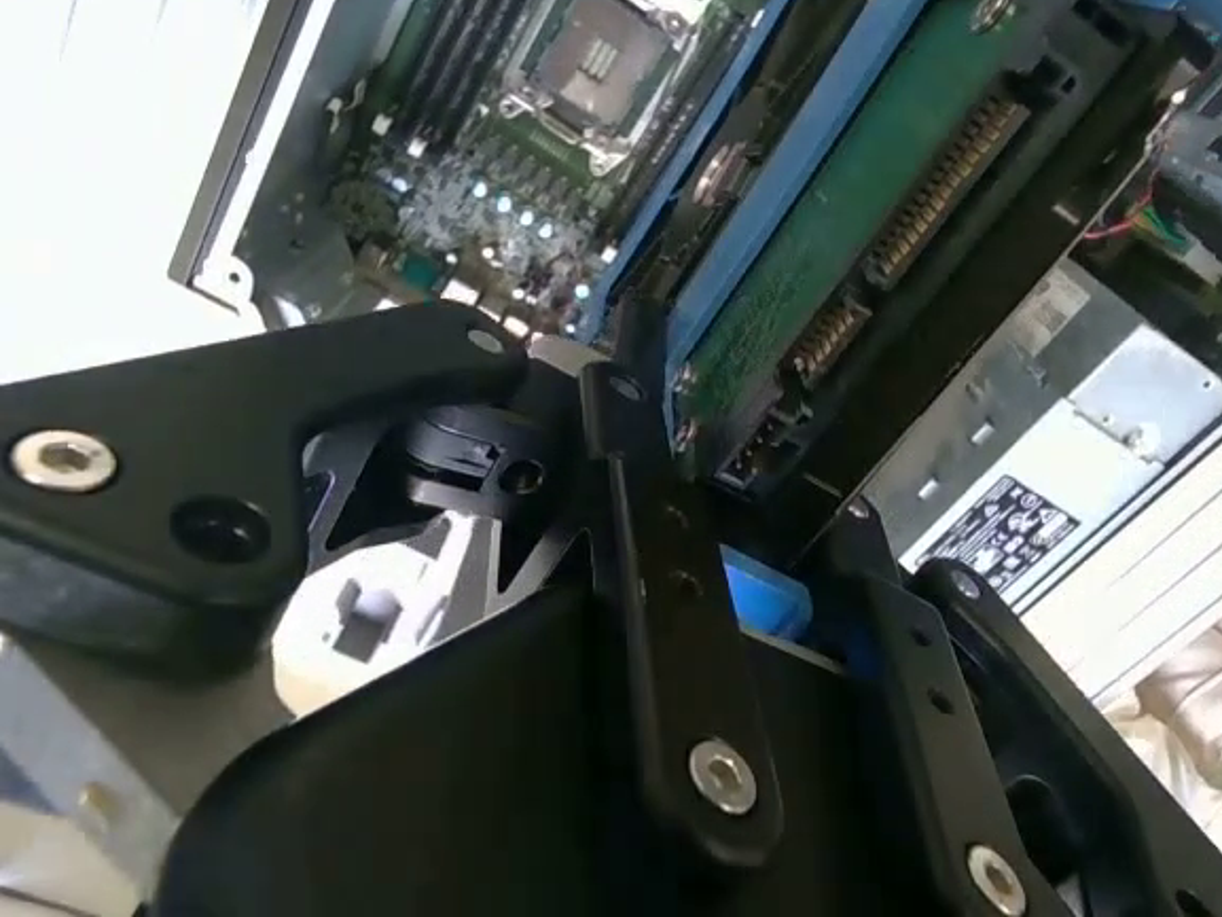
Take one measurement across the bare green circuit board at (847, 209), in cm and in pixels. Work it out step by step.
Actual size ≈ 6.3 cm
Endpoints: (702, 420), (971, 31)
Apparent size = √((971 − 702)² + (420 − 31)²) = 473 px
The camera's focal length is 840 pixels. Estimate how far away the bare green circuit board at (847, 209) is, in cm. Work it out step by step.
Distance = focal length × actual size / apparent size = 840 × 6.3 / 473 = 11.2 cm
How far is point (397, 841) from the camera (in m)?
0.058
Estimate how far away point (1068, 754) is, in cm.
9.5
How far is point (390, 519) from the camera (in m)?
0.104
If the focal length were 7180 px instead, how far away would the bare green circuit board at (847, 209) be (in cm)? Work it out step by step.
Distance = focal length × actual size / apparent size = 7180 × 6.3 / 473 = 95.6 cm
